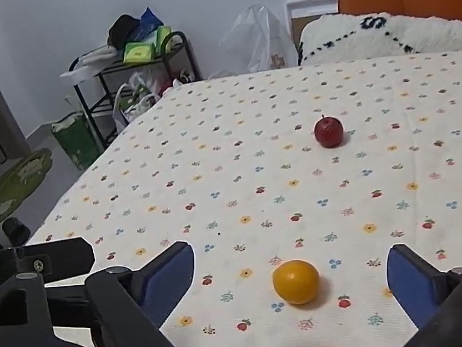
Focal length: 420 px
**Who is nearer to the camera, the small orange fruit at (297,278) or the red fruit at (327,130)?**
The small orange fruit

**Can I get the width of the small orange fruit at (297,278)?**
0.024 metres

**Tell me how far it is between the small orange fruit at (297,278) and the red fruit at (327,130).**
0.148 metres

